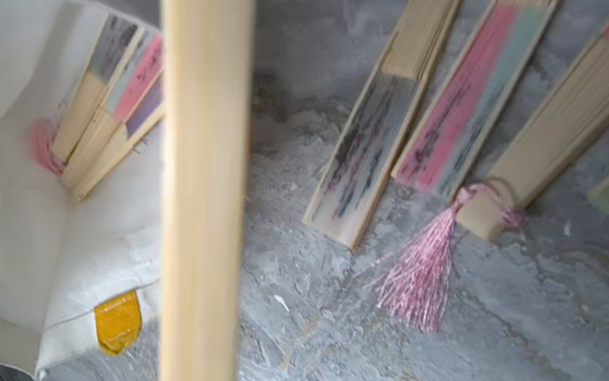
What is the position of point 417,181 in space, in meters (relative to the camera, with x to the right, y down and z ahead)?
(0.064, -0.005, 0.272)

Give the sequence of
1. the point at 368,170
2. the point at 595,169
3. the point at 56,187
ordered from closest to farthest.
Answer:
the point at 595,169 → the point at 368,170 → the point at 56,187

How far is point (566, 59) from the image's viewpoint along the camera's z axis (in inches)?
10.13

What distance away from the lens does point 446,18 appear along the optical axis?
28.9 centimetres

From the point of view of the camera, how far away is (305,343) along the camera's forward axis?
27.9 cm

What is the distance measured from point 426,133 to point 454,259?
73 millimetres

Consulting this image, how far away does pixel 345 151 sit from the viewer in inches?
11.69

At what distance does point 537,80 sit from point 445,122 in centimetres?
4.6

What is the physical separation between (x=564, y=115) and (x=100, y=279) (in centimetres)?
31.8

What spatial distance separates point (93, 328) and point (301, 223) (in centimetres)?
17.6

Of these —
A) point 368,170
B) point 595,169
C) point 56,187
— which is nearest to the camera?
point 595,169

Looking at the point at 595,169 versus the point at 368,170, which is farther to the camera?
the point at 368,170

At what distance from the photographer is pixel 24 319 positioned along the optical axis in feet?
0.909

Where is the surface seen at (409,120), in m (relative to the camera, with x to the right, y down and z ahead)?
(0.061, -0.041, 0.281)

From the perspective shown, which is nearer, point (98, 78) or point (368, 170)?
point (368, 170)

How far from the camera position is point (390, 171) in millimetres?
282

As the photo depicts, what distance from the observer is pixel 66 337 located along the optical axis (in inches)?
10.94

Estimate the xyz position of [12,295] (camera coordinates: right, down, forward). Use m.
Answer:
(-0.238, 0.081, 0.278)

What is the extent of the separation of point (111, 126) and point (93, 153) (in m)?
0.035

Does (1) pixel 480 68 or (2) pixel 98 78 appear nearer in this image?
(1) pixel 480 68

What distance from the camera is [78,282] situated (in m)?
0.304

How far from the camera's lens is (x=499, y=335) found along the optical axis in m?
0.239
